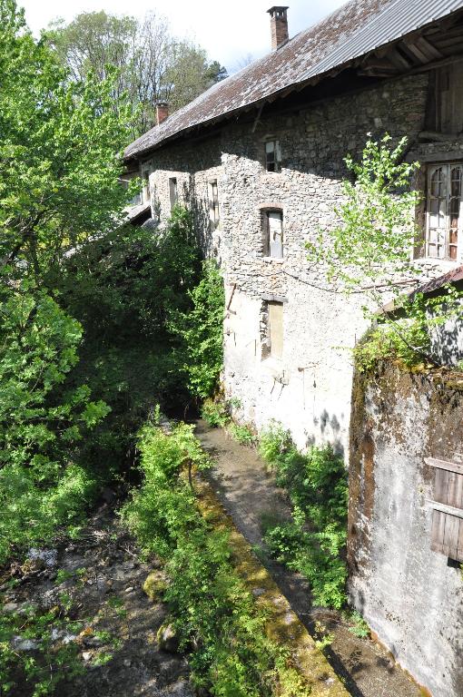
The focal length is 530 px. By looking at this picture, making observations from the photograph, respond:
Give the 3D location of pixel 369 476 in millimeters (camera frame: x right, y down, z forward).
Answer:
(1700, 1566, 6461)

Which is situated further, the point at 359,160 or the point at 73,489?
the point at 73,489

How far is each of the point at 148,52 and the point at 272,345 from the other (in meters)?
28.8

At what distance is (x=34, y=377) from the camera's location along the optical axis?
7301mm

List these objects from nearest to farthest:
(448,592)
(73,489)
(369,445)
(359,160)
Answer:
(448,592) < (369,445) < (359,160) < (73,489)

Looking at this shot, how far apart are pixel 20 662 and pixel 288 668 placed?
400 cm

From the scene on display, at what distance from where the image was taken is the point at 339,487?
855cm

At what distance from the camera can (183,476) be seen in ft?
30.8

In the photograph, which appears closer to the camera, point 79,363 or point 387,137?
point 387,137

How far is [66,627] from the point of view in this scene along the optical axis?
7242 millimetres

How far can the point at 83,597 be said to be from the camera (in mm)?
8445

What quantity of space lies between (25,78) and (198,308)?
6.14 m

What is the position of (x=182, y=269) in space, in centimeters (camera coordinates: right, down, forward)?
(-132, -215, 1427)

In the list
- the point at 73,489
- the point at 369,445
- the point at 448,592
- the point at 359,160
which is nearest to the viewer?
the point at 448,592

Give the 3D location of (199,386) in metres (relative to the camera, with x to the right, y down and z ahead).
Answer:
(-0.81, 0.94, 13.17)

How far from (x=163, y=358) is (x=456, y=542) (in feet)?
29.5

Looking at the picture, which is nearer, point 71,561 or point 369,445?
point 369,445

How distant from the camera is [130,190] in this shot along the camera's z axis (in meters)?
13.2

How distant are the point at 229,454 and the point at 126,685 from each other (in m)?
5.13

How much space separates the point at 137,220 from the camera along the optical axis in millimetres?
21281

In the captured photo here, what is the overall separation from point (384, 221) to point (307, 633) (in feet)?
15.7

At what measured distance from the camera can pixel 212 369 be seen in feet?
42.8

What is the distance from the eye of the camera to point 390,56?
22.6 feet
